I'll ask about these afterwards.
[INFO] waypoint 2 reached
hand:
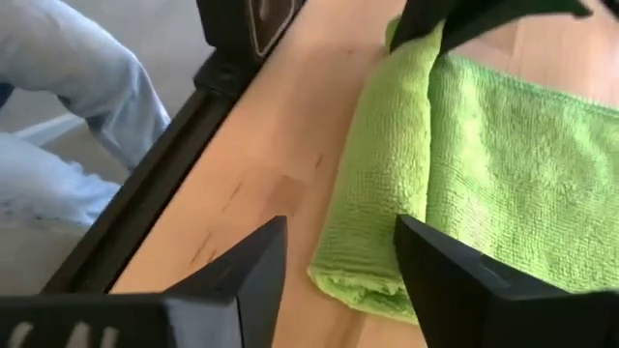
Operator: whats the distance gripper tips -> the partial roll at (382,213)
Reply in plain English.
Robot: About 1.7 centimeters.
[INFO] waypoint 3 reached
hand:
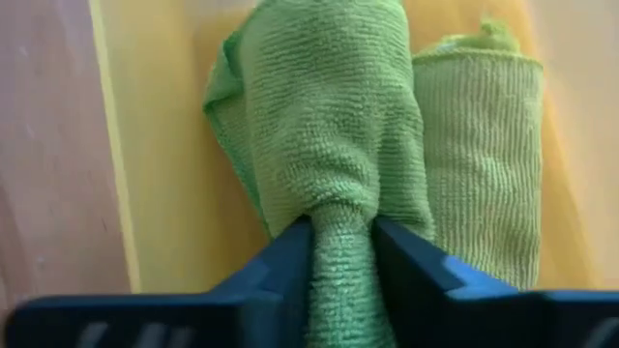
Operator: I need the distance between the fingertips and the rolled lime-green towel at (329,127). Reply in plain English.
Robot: 3.6 centimeters in a straight line.
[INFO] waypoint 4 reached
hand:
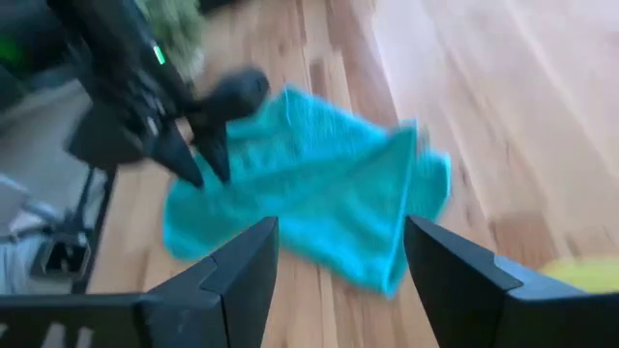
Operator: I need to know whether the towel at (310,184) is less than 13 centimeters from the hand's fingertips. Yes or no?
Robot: no
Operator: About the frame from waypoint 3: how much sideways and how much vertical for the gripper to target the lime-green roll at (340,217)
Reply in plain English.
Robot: Translate 0.2 centimeters left and 1.3 centimeters up.
